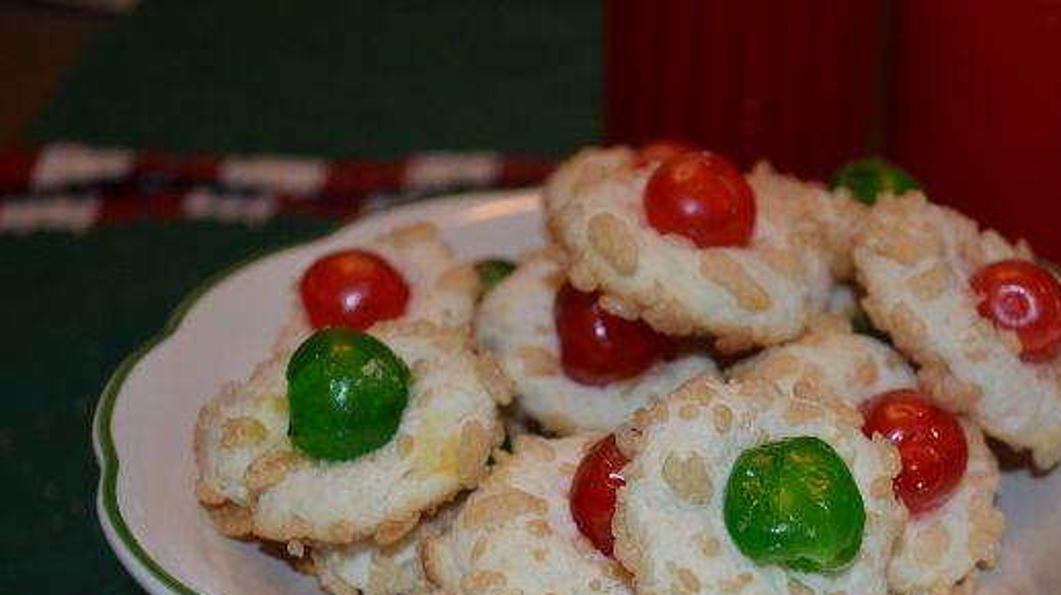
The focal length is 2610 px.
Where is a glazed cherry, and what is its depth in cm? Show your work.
Position in the image: (920, 446)
Endpoints: (891, 390), (947, 499)
Size in pixels = √((947 − 891)² + (499 − 390)²) = 123 px
Real size ≈ 2.1 cm
Depth = focal length × real size ÷ size in pixels = 2610 × 2.1 ÷ 123 = 44.6 cm
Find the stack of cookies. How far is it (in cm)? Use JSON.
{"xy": [657, 419], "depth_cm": 42.0}
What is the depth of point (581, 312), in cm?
47.6
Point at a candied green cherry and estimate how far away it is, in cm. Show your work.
Position in the image: (795, 505)
Endpoints: (731, 468), (860, 546)
Size in pixels = √((860 − 731)² + (546 − 468)²) = 151 px
Real size ≈ 2.4 cm
Depth = focal length × real size ÷ size in pixels = 2610 × 2.4 ÷ 151 = 41.5 cm
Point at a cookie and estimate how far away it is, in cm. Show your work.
Position in the image: (690, 271)
Endpoints: (551, 226), (842, 271)
Size in pixels = √((842 − 551)² + (271 − 226)²) = 294 px
Real size ≈ 5.2 cm
Depth = focal length × real size ÷ size in pixels = 2610 × 5.2 ÷ 294 = 46.2 cm
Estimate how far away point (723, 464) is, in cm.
42.0
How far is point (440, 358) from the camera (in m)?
0.459
